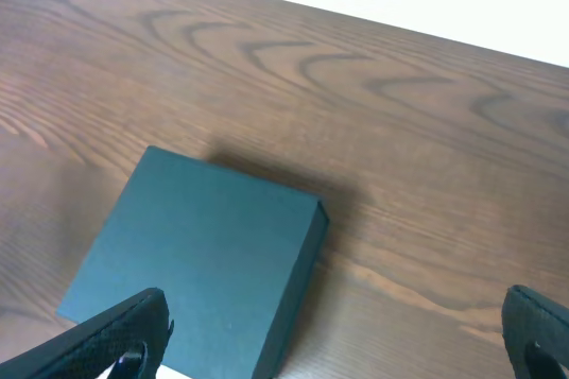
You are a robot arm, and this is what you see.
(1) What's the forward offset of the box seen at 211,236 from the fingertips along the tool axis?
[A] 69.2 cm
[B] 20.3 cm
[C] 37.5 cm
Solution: [B]
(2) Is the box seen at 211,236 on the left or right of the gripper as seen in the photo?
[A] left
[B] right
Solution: [A]
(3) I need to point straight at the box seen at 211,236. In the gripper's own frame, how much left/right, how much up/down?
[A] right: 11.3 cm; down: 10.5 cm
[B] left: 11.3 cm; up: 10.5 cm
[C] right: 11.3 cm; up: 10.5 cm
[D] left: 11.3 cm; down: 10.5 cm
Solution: [D]
